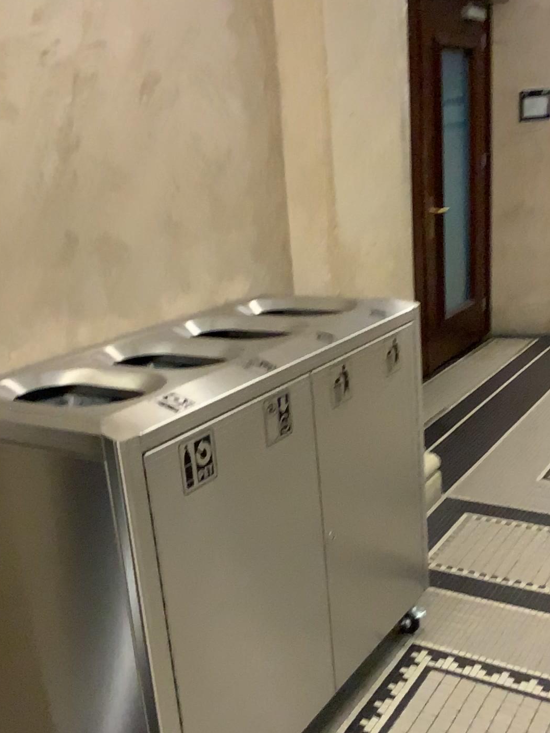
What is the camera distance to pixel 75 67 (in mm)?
1994

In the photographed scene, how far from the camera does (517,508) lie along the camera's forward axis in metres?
3.22

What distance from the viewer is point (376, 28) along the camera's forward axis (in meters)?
2.89

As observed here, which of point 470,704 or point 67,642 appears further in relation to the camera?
point 470,704

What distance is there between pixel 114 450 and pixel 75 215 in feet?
2.72

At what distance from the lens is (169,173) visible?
7.51 ft

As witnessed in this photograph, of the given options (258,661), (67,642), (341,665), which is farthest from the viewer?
(341,665)

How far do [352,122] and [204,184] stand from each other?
65 centimetres

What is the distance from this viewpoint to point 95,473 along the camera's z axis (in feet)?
4.62

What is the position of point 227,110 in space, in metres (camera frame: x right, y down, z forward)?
(-0.14, -0.75, 2.49)

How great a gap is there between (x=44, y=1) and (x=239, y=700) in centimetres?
157

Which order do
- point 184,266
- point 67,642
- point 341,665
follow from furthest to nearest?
point 184,266 > point 341,665 > point 67,642

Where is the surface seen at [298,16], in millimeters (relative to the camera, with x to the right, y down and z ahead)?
(72, -1063, 2599)

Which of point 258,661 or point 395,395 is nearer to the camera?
point 258,661

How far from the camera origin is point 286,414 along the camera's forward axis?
5.83ft

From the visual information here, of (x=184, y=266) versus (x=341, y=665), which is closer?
(x=341, y=665)

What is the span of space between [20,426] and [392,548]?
1.16 meters

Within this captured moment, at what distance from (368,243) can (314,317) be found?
72cm

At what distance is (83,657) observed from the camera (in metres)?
1.57

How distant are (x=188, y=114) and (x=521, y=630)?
177 cm

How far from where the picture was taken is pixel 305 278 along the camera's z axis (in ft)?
8.96

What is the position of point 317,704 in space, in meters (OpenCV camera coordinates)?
(0.11, 0.85, 2.05)

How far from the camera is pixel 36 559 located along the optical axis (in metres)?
1.56
